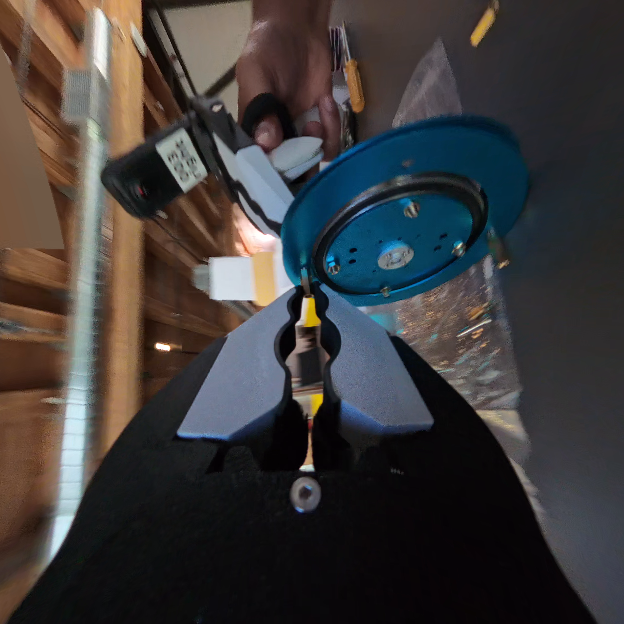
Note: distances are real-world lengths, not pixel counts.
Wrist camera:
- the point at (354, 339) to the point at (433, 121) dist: 80 mm
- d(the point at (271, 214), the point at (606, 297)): 155 mm
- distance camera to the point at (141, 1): 4183 mm
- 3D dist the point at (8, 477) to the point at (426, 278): 3507 mm
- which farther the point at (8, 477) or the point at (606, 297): The point at (8, 477)
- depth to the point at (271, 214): 155 mm
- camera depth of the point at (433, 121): 89 mm
